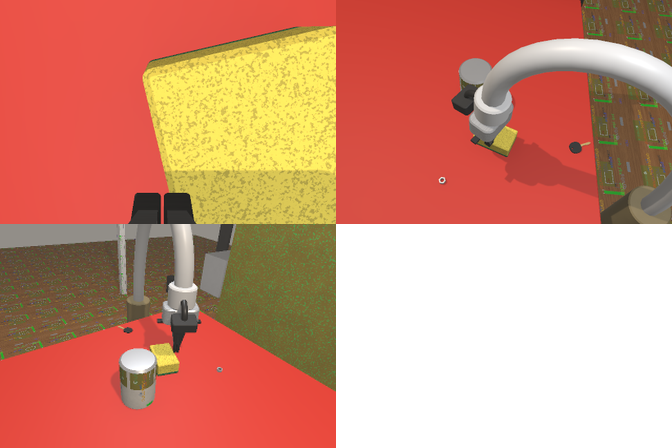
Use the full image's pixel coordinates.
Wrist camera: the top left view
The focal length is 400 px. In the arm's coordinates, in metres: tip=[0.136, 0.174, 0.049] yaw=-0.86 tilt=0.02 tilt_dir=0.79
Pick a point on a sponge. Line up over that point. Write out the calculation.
Sponge: at (266, 144)
Where the gripper would land: (162, 168)
Gap right in the image ≈ 0.028 m
Gap up in the image ≈ 0.019 m
Image right, in the arm's axes = (cos(yaw), sin(yaw)) = (cos(-0.86), sin(-0.86)) = (0.652, -0.758)
Image up, in the arm's axes = (-sin(yaw), cos(yaw)) = (0.758, 0.652)
Move = gap right × image right + gap up × image up = 0.028 × (0.652, -0.758) + 0.019 × (0.758, 0.652) = (0.033, -0.009) m
Goal = tip + move = (0.136, 0.174) + (0.033, -0.009) = (0.169, 0.165) m
Length of the move = √(0.033² + (-0.009)²) = 0.034 m
Already lined up (within 0.02 m)? 0.034 ≥ 0.02, so no
